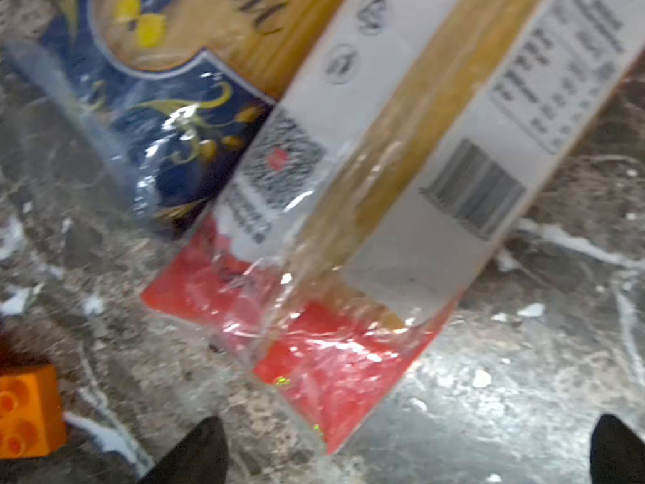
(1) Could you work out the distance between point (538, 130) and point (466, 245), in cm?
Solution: Somewhere around 3.8 cm.
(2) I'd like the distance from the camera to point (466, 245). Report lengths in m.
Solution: 0.123 m or so.
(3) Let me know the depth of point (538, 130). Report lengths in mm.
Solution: Roughly 108 mm.
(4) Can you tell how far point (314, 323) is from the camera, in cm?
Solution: 13.9 cm from the camera.
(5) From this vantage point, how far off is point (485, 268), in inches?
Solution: Roughly 5.8 in from the viewpoint.
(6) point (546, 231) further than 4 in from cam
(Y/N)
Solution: Y
